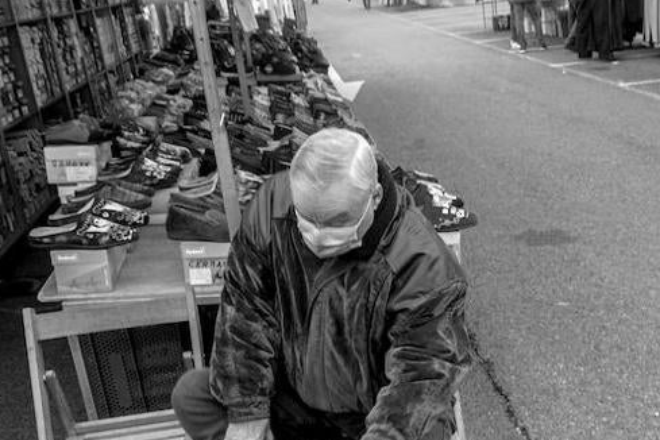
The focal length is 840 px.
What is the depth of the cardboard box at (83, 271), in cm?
321.5
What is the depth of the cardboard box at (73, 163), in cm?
466.8
